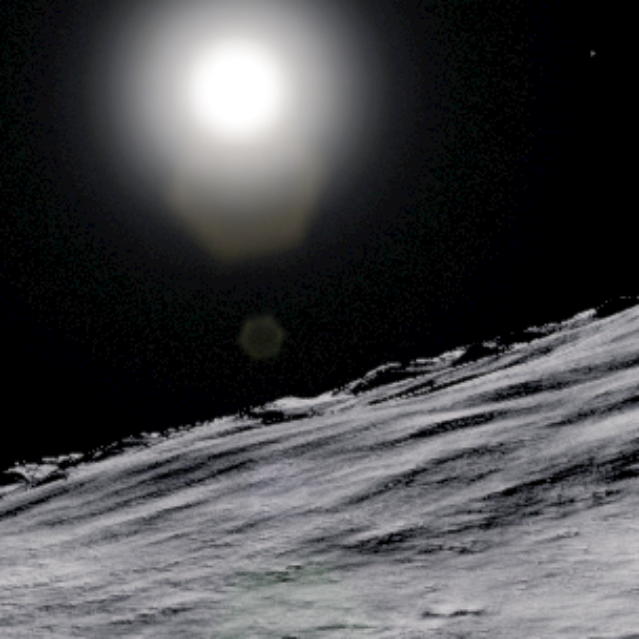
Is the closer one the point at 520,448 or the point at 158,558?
the point at 158,558

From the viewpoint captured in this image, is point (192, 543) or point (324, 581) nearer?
point (324, 581)

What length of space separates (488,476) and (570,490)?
9.11 metres

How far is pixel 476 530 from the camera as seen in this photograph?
1308 inches

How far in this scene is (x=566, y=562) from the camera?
2552 centimetres

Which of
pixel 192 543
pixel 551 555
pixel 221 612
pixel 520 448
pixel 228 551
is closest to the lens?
pixel 551 555

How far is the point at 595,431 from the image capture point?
48405 mm

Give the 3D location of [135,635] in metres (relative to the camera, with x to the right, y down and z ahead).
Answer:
(-8.23, 14.23, 27.80)

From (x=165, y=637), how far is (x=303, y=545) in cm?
1219

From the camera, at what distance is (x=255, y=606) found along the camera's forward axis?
2857 centimetres

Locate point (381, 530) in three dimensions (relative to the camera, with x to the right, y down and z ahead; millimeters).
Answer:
(3403, 12218, 37117)

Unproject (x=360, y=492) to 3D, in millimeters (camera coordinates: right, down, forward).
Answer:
(2905, 13284, 49111)

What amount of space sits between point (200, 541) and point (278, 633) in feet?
75.1

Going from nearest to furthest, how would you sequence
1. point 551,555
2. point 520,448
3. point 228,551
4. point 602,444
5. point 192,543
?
point 551,555 < point 228,551 < point 602,444 < point 192,543 < point 520,448

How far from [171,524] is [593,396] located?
41.9m

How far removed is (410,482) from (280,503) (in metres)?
11.8

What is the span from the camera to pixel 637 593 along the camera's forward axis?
21.0 metres

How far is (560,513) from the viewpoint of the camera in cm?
3260

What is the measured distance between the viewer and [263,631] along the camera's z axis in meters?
25.3

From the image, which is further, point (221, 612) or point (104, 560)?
point (104, 560)

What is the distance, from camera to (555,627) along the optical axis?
20061 mm

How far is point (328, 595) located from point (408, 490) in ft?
61.8

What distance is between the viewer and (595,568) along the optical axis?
24.1 meters
